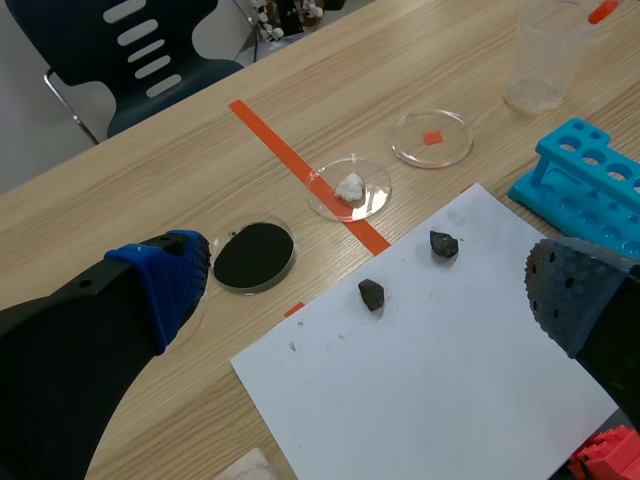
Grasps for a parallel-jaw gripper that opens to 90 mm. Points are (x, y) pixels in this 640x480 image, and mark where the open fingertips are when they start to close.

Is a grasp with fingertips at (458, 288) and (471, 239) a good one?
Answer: No

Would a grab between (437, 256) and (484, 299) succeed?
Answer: No

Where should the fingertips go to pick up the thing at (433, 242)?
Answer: [[409, 233], [475, 265]]

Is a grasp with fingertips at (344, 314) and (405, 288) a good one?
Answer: Yes

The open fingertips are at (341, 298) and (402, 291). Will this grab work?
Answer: Yes

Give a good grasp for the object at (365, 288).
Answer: [[351, 304], [394, 287]]

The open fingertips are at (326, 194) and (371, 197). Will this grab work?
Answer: Yes

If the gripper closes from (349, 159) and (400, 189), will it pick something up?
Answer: No

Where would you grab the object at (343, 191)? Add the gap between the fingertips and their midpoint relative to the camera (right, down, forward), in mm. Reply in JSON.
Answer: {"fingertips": [[335, 183], [370, 201]], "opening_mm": 47, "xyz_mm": [31, -59, 423]}

